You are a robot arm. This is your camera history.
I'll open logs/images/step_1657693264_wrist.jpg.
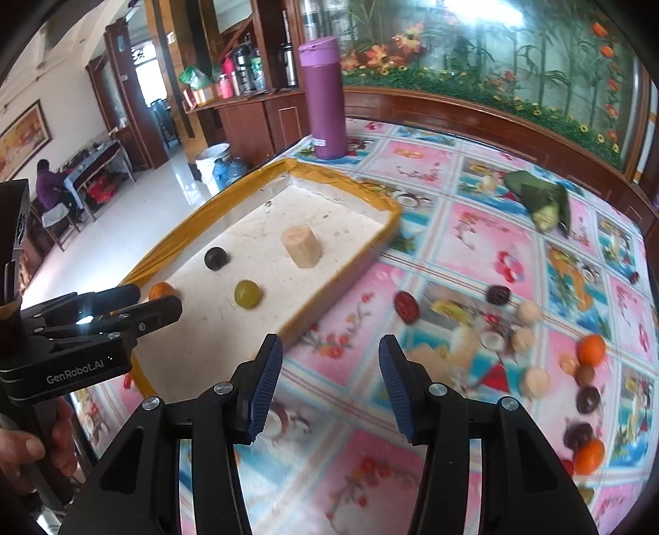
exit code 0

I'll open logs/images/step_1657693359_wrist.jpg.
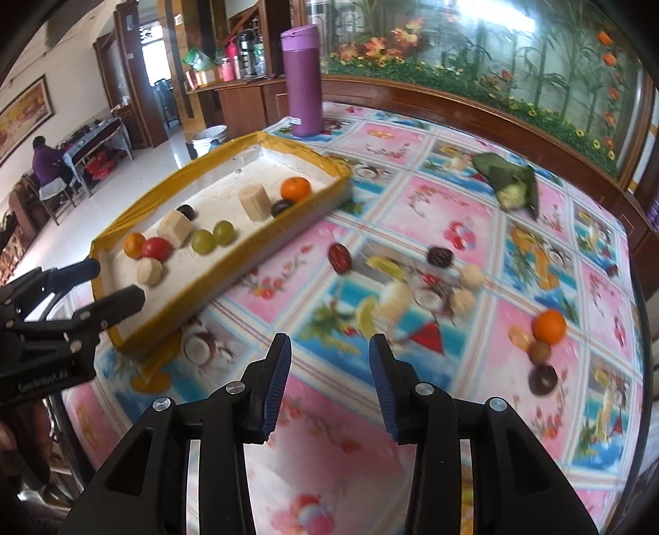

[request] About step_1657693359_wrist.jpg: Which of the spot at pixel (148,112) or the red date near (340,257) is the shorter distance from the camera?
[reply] The red date near (340,257)
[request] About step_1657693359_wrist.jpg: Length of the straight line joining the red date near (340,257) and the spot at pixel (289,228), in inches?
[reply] 2.2 inches
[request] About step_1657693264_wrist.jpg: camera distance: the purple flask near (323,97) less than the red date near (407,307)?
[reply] Nope
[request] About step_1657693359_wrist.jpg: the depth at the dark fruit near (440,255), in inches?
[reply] 8.4 inches
